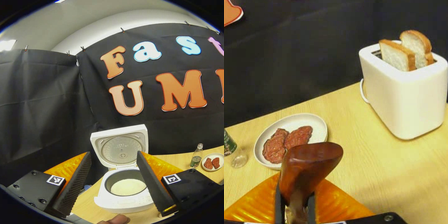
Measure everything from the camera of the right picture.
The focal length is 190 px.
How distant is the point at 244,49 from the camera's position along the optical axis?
0.536 meters

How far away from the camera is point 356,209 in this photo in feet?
0.311

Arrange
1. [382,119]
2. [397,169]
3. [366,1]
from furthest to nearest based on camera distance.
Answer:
[366,1]
[382,119]
[397,169]

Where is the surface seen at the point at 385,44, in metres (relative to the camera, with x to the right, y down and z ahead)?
(0.103, -0.142, 0.326)

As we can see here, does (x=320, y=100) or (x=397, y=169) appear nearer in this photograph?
(x=397, y=169)

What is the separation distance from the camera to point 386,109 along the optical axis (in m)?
0.367

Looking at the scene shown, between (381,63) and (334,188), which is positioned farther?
(381,63)

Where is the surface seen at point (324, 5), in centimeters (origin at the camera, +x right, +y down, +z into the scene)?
(-2.0, -38.7, 50.3)

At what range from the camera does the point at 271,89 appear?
65.3cm

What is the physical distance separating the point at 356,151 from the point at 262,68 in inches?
18.02

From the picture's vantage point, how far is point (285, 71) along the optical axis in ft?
2.034

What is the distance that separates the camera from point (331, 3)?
50.0 centimetres

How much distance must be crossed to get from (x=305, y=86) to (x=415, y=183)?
0.532m

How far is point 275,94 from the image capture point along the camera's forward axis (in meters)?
0.669

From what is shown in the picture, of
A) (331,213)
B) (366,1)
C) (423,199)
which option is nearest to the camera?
(331,213)

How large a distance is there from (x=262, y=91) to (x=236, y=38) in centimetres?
25.6

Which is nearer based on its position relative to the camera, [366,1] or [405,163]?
[405,163]

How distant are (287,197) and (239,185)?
362 mm

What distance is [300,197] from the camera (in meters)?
0.101

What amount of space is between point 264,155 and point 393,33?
626 millimetres

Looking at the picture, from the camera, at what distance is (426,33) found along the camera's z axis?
613 mm

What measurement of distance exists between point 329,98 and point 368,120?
0.195 metres

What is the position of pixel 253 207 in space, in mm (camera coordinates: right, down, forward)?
(-43, 65, 86)
